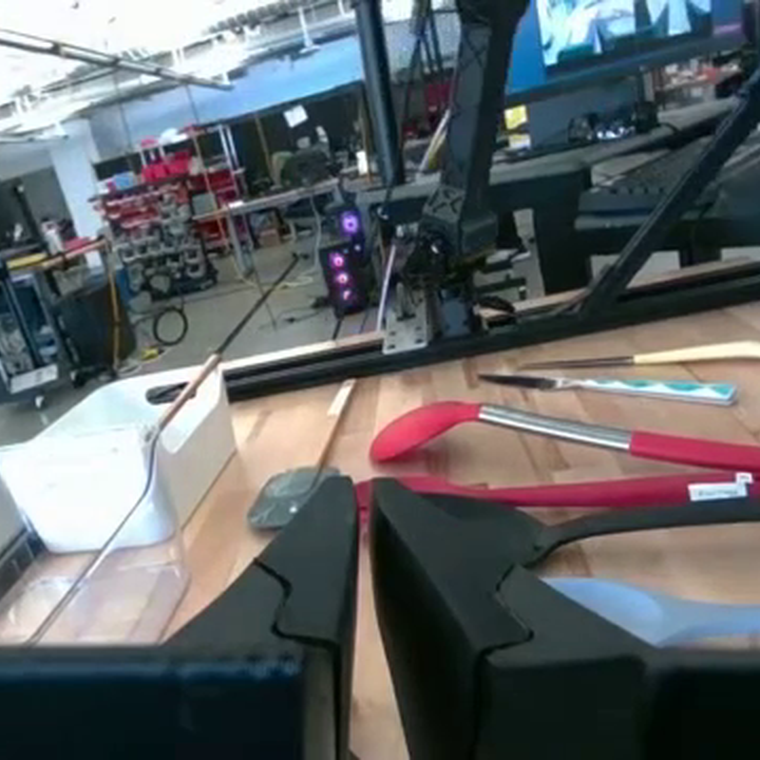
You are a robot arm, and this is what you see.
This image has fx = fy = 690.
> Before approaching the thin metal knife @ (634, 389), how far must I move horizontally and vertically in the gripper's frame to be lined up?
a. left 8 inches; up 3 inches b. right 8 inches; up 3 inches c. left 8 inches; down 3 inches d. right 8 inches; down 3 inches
d.
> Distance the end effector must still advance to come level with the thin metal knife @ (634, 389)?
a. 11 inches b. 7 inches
a.
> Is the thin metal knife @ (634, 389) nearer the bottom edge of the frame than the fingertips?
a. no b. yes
a.
